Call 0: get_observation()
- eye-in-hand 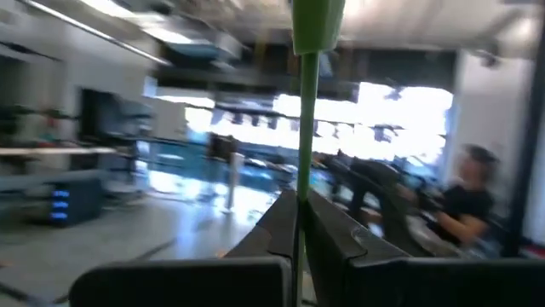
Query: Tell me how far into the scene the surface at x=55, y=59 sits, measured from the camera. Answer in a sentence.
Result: Relative to the camera, the surface at x=55, y=59 sits at a depth of 3.22 m.
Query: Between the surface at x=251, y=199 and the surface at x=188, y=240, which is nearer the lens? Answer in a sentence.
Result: Out of the surface at x=188, y=240 and the surface at x=251, y=199, closest to the camera is the surface at x=188, y=240.
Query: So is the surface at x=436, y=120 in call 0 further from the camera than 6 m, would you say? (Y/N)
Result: N
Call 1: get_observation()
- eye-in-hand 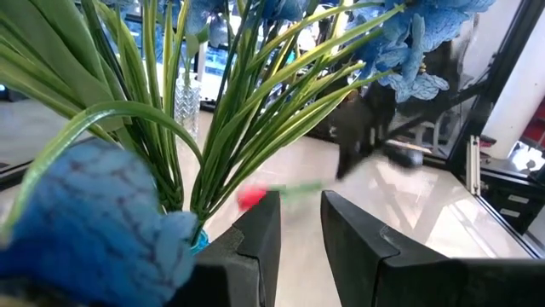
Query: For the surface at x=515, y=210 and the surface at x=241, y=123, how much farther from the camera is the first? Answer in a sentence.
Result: The depth offset of the surface at x=515, y=210 relative to the surface at x=241, y=123 is 0.55 m.
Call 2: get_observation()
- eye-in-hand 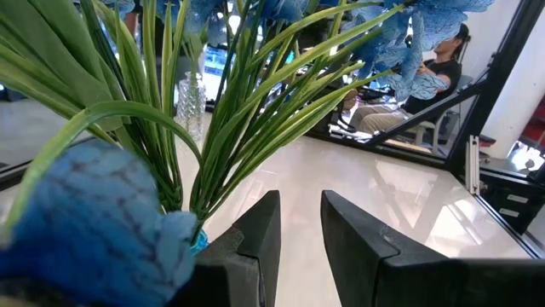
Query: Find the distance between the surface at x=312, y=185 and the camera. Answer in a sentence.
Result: From the lens, the surface at x=312, y=185 is about 0.52 m away.
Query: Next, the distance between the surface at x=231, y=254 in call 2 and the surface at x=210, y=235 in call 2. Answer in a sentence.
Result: As the crow flies, the surface at x=231, y=254 in call 2 to the surface at x=210, y=235 in call 2 is 0.31 m.
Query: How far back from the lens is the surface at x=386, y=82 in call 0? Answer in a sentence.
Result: The estimated depth of the surface at x=386, y=82 in call 0 from the camera is 3.98 m.
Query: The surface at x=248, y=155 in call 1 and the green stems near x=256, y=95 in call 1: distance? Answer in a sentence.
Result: The distance separating the surface at x=248, y=155 in call 1 and the green stems near x=256, y=95 in call 1 is roughly 0.04 m.
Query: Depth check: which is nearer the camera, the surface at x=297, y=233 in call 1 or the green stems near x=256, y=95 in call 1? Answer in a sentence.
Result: Of the surface at x=297, y=233 in call 1 and the green stems near x=256, y=95 in call 1, the camera is closer to the green stems near x=256, y=95 in call 1.
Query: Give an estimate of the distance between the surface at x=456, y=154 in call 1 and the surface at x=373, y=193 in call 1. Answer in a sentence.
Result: Taking depth into account, the surface at x=456, y=154 in call 1 and the surface at x=373, y=193 in call 1 are 0.31 m apart.
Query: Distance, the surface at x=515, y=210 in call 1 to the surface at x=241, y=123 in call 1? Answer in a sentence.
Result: As the crow flies, the surface at x=515, y=210 in call 1 to the surface at x=241, y=123 in call 1 is 0.84 m.
